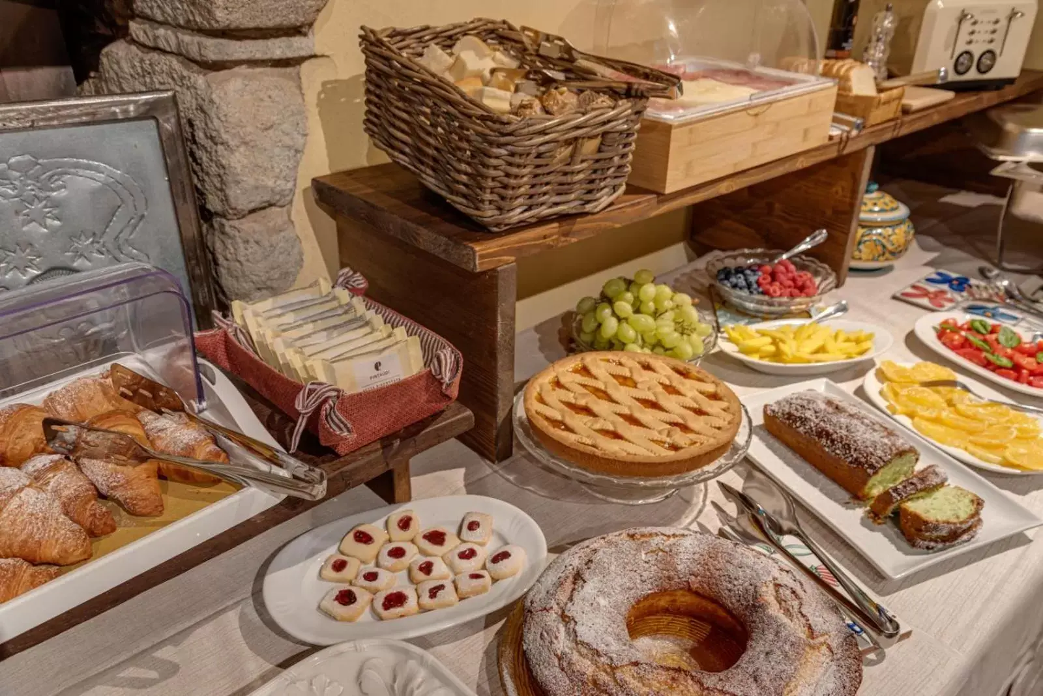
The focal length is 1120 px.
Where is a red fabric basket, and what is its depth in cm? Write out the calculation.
Pixel: (347, 406)
Opposite edges: (197, 350), (456, 391)
Apparent size = sqrt((456 - 197)^2 + (391 - 350)^2) = 262 px
Real size: about 29.5 cm
Depth = focal length * real size / apparent size = 1120 * 29.5 / 262 = 126.1 cm
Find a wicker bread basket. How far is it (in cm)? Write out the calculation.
Pixel: (488, 137)
Opposite edges: (366, 85), (626, 178)
Apparent size = sqrt((626 - 366)^2 + (178 - 85)^2) = 276 px
Real size: about 31.6 cm
Depth = focal length * real size / apparent size = 1120 * 31.6 / 276 = 128.2 cm
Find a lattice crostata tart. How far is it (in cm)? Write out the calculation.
Pixel: (631, 412)
Opposite edges: (525, 402), (738, 423)
Apparent size = sqrt((738 - 525)^2 + (423 - 402)^2) = 214 px
Real size: about 26.6 cm
Depth = focal length * real size / apparent size = 1120 * 26.6 / 214 = 139.2 cm
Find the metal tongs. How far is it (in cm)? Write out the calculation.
Pixel: (141, 454)
Opposite edges: (45, 431), (324, 492)
Apparent size = sqrt((324 - 45)^2 + (492 - 431)^2) = 286 px
Real size: about 28.9 cm
Depth = focal length * real size / apparent size = 1120 * 28.9 / 286 = 113.2 cm
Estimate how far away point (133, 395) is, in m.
1.224
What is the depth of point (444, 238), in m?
1.304
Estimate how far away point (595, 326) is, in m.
1.657
